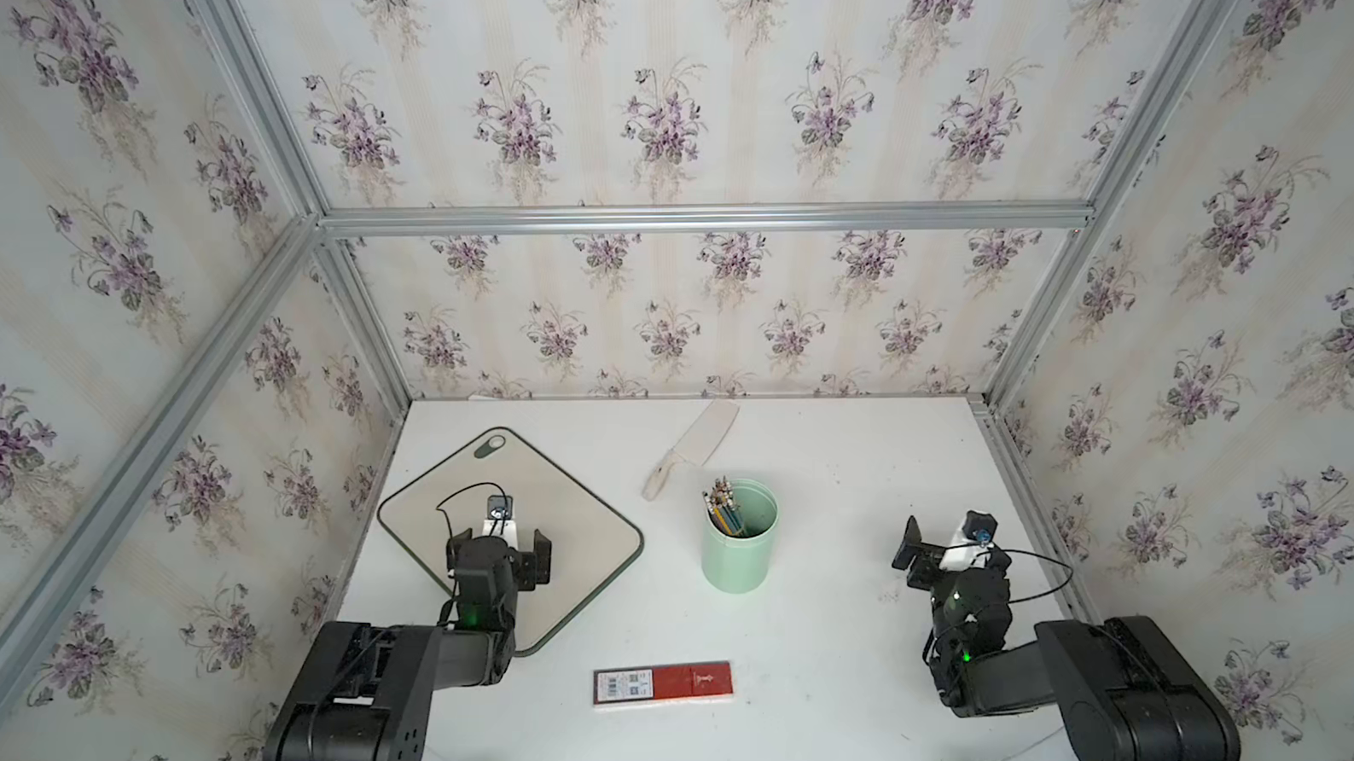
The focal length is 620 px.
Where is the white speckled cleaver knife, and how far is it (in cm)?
(697, 445), 116.2 cm
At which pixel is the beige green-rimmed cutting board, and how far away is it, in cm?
(590, 544), 100.7 cm
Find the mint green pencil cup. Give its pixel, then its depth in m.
(733, 564), 0.888 m
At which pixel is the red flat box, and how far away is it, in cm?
(613, 685), 86.0 cm
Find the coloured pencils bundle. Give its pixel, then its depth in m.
(728, 515), 0.862 m
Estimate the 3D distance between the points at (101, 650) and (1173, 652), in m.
0.98
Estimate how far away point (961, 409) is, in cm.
123.4
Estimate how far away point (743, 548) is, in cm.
87.6
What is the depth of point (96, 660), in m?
0.62
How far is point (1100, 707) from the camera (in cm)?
46.2
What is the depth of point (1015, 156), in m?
0.92
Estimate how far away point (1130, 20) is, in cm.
79.8
